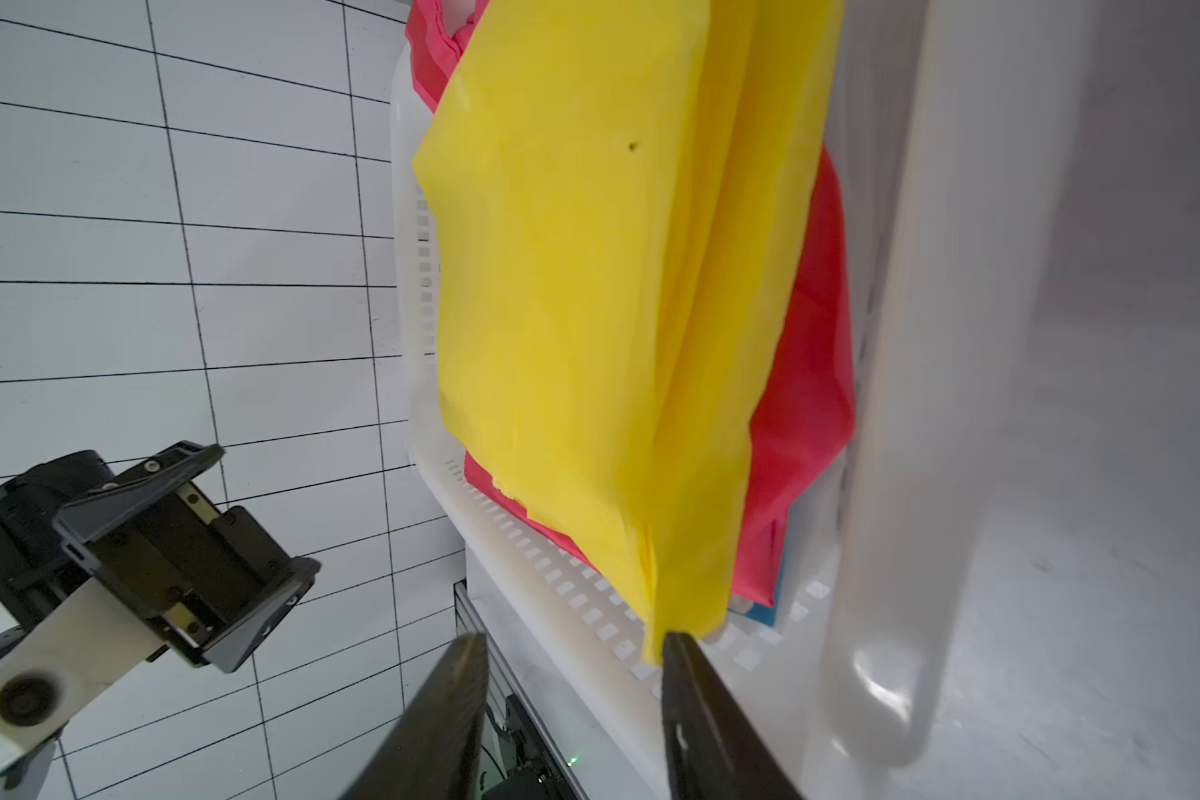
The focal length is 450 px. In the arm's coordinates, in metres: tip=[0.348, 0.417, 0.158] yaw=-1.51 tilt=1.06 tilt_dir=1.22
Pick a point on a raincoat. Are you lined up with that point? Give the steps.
Raincoat: pixel (572, 277)
Spot straight below the gripper: (666, 624)
Error right in the image ≈ -0.037 m
Error up in the image ≈ 0.079 m
Image right, in the arm's axes = (cos(yaw), sin(yaw)) = (cos(-1.51), sin(-1.51)) = (0.061, -0.998)
Image up, in the arm's axes = (-sin(yaw), cos(yaw)) = (0.998, 0.061)
Move = error right × image right + error up × image up = -0.037 × (0.061, -0.998) + 0.079 × (0.998, 0.061) = (0.077, 0.042) m
Target = tip + move = (0.348, 0.417) + (0.077, 0.042) = (0.425, 0.459) m
Length of the move = √(0.077² + 0.042²) = 0.088 m
Lined up (within 0.02 m)? 0.088 ≥ 0.02, so no
